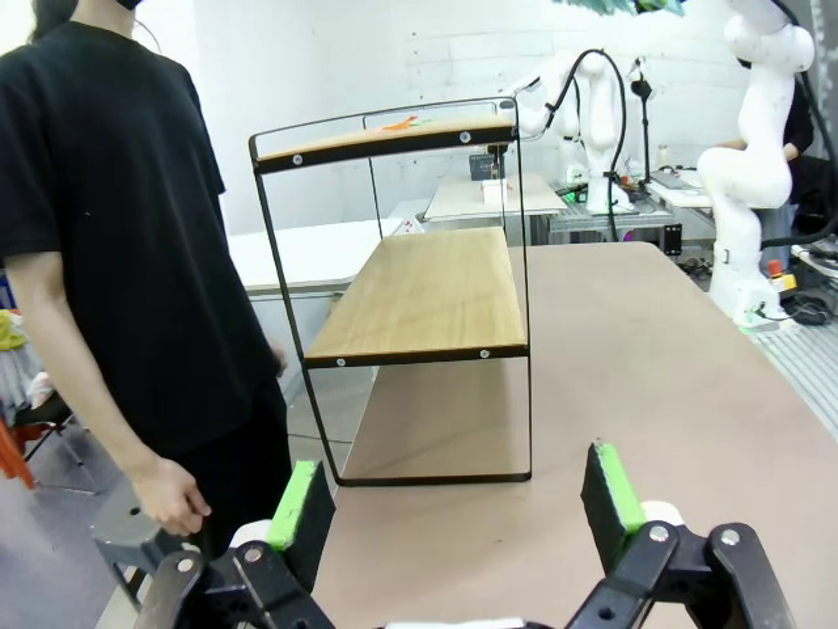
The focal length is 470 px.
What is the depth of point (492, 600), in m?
0.342
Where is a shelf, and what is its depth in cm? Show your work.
Pixel: (426, 281)
Endpoints: (337, 302), (515, 287)
Size in pixels = √((515 − 337)² + (302 − 287)²) = 179 px
Physical size ≈ 19.6 cm
Depth = focal length × physical size ÷ size in pixels = 470 × 19.6 ÷ 179 = 51.5 cm
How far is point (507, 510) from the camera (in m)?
0.431
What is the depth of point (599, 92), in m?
1.709
